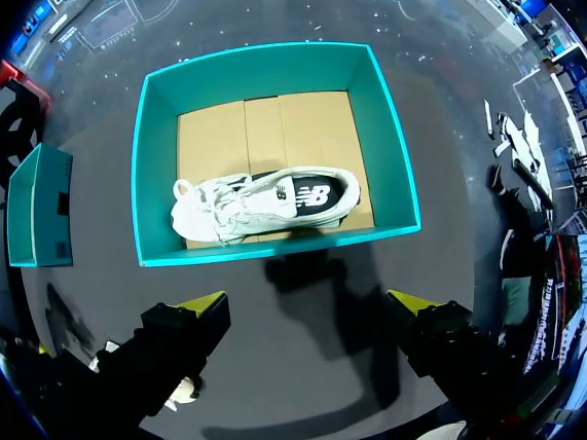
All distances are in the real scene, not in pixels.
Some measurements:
The direct distance between point 308,248 and point 203,107 works out to 349 mm.
Between point 231,57 and point 420,270, the one that comes first in depth is point 231,57.
Depth-wise, of point 212,389 and point 157,111, the nearer is point 157,111.
For point 308,248 versus point 378,157, the deeper object is point 378,157.
